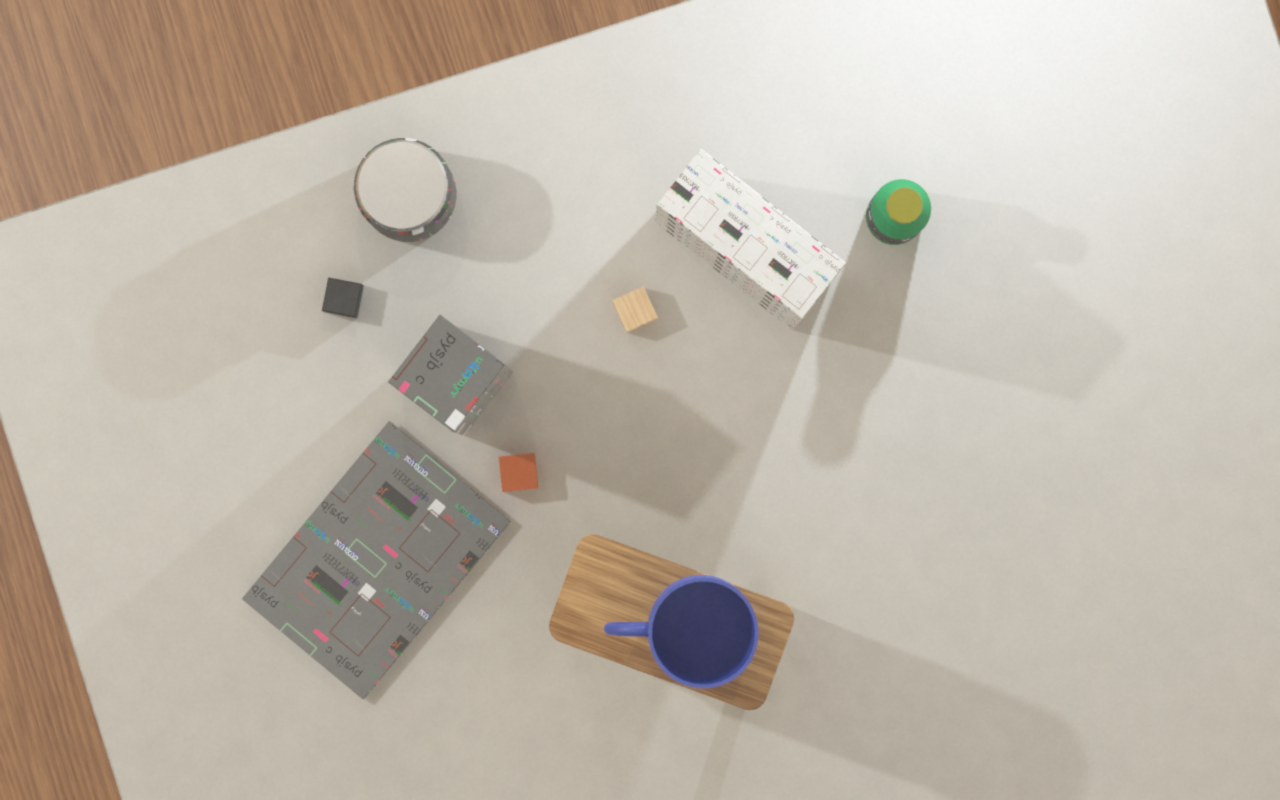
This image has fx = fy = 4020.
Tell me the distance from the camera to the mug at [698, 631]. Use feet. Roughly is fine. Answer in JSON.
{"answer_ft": 11}

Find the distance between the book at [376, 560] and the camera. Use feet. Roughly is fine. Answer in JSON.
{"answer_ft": 12}

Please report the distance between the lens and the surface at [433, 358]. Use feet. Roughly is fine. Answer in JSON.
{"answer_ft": 11}

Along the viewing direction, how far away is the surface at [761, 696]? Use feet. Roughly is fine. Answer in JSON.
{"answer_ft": 11}

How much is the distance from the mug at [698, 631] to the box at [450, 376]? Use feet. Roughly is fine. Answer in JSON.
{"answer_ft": 1}

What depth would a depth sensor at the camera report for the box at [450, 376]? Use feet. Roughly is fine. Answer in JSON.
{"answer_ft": 11}

